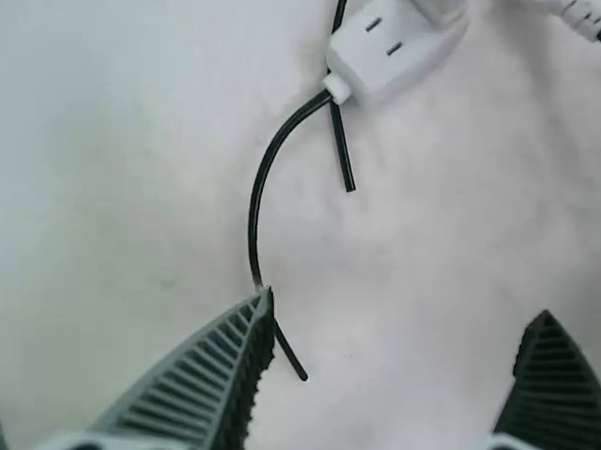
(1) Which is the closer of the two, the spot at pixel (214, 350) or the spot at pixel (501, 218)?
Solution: The spot at pixel (214, 350).
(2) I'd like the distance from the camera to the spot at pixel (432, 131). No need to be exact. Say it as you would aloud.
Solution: One hundred seventy-three millimetres.
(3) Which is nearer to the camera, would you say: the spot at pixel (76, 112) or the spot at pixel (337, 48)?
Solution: The spot at pixel (337, 48).
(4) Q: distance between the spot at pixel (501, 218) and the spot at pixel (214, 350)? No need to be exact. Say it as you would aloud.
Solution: One hundred twenty-two millimetres.
